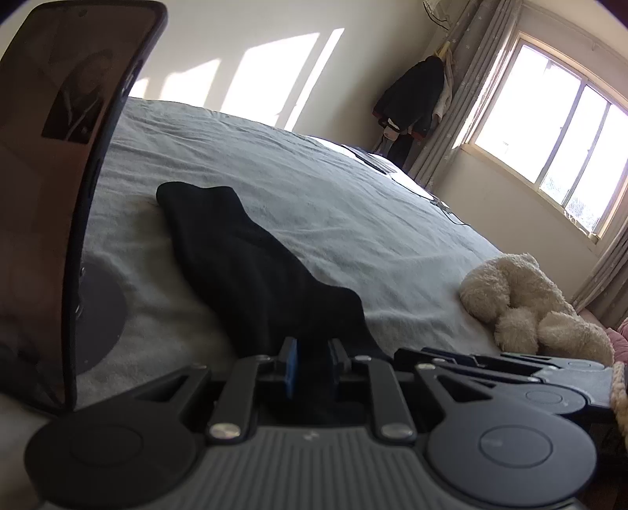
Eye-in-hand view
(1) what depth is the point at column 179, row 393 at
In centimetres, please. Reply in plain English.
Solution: I'd say 7.3 cm.
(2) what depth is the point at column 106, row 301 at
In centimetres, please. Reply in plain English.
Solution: I'd say 13.4 cm.
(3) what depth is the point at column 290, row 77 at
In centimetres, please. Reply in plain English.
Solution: I'd say 137.9 cm.
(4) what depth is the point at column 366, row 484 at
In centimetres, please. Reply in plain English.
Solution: I'd say 4.5 cm.
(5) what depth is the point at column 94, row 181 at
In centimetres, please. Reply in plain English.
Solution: I'd say 7.2 cm.
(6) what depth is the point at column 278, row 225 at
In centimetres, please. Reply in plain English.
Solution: I'd say 29.1 cm.
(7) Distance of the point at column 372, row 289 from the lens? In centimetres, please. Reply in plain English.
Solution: It's 25.9 cm away.
